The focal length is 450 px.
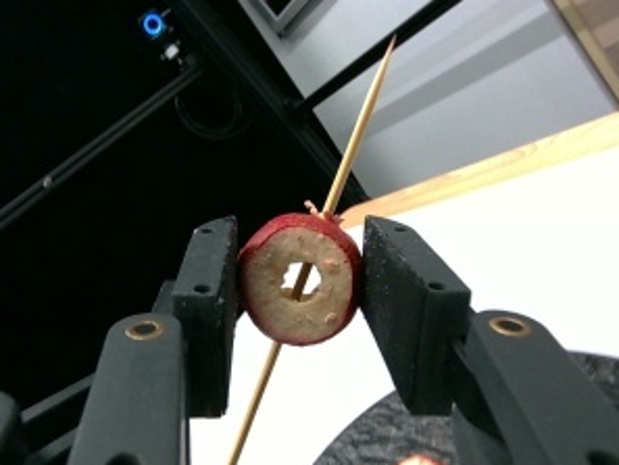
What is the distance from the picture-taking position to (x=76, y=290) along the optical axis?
1.149m

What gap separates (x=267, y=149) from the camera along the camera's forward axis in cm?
158.2

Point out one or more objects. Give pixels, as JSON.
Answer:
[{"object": "skewer", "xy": [359, 119]}]

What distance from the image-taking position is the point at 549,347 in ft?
0.222

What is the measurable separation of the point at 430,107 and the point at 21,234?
1308 millimetres

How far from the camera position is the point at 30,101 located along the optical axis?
44.42 inches

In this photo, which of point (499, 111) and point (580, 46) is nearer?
point (580, 46)

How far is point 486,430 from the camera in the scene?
2.70 inches

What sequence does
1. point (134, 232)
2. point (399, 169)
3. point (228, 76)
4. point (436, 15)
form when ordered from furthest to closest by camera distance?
point (399, 169) → point (228, 76) → point (134, 232) → point (436, 15)

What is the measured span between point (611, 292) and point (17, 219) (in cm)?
121.3

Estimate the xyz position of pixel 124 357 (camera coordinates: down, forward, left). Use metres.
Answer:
(0.017, 0.061, 0.026)

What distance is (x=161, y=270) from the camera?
130.0 centimetres

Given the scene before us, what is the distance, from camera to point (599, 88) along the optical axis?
1.305m

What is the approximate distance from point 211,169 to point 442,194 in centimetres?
107.8

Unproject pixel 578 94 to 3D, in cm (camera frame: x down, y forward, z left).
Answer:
(-38.6, 133.7, -74.6)

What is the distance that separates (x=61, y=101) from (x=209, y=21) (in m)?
0.513

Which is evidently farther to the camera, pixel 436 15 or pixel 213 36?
pixel 213 36

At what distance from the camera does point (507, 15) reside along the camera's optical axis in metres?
1.300
